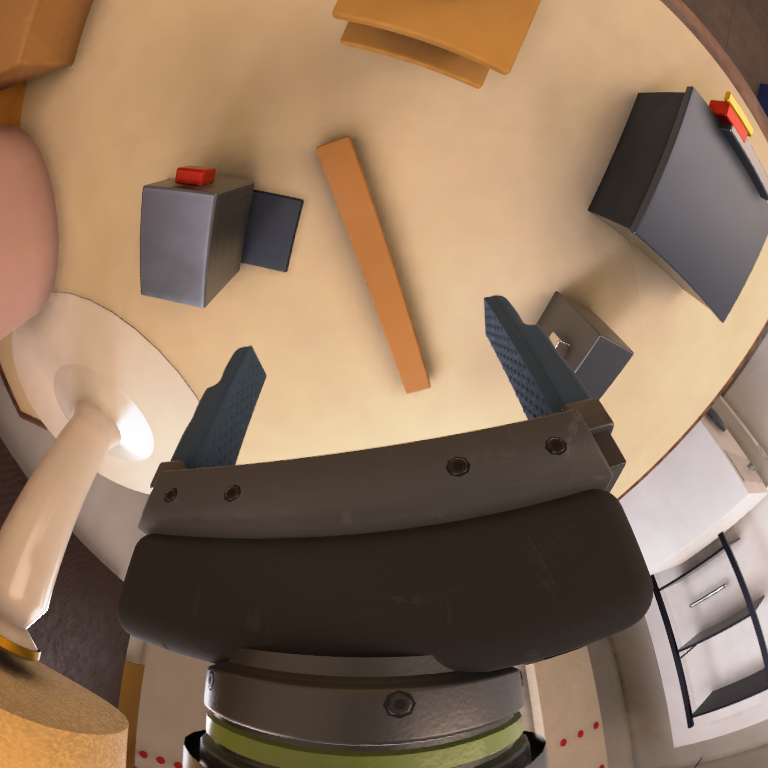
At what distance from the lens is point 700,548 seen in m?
0.985

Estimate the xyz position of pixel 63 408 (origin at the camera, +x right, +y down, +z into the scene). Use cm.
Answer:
(-54.1, 4.1, 37.3)

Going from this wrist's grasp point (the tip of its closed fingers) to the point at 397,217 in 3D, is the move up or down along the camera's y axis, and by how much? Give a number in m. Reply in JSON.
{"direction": "up", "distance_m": 0.120}

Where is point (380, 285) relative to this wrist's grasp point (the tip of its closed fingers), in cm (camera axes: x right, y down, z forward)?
(0.5, -6.4, 12.9)

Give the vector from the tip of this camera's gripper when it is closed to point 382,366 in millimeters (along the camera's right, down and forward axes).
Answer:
(6, 3, 204)

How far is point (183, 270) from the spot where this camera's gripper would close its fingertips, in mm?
150

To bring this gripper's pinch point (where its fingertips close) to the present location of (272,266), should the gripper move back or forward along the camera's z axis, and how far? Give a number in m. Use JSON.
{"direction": "forward", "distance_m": 0.124}

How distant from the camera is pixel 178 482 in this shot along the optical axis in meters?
0.073

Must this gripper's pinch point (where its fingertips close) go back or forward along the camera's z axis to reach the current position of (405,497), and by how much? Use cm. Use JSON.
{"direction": "back", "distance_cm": 9.3}

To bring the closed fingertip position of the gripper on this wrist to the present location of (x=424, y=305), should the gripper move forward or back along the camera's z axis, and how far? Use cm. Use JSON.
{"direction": "forward", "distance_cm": 15.9}

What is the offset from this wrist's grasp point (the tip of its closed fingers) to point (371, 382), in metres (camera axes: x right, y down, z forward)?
(-0.006, 0.020, 0.217)

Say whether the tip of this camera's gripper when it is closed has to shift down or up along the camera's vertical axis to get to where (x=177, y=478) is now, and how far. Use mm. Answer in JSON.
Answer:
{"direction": "down", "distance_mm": 47}

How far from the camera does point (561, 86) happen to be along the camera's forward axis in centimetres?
17.2

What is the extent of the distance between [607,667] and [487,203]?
11.749ft

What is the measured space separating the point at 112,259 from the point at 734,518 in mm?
2067

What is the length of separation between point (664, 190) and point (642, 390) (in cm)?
33.5

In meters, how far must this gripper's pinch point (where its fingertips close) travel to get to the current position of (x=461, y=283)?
0.182

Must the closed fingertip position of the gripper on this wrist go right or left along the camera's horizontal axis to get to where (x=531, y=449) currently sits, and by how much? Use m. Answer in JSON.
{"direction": "right", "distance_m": 0.038}

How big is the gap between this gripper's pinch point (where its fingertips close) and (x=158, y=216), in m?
0.170

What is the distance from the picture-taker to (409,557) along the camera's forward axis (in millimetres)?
50
